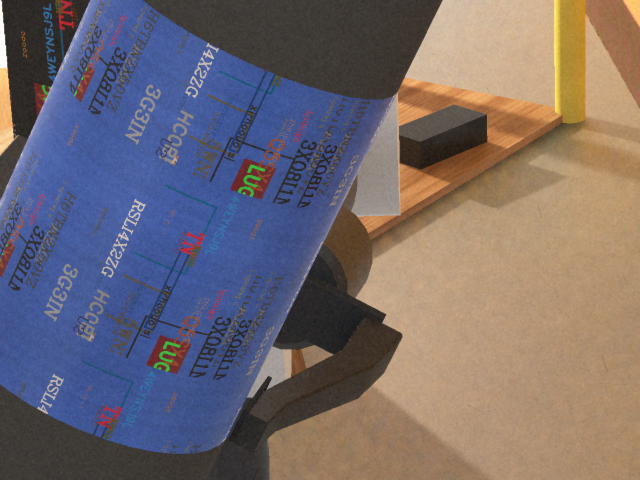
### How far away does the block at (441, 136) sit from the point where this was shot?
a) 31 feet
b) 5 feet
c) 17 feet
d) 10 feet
b) 5 feet

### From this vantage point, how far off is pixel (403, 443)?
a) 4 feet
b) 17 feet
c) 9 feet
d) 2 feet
a) 4 feet

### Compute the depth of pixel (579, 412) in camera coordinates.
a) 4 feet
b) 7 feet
a) 4 feet

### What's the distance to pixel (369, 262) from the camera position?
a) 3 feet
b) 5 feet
a) 3 feet

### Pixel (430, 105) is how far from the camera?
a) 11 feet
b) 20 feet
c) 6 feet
c) 6 feet

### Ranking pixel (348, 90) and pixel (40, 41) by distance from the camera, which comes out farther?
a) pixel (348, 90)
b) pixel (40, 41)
b) pixel (40, 41)

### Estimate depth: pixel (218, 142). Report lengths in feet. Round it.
2 feet

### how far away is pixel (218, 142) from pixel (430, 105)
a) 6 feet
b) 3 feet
b) 3 feet

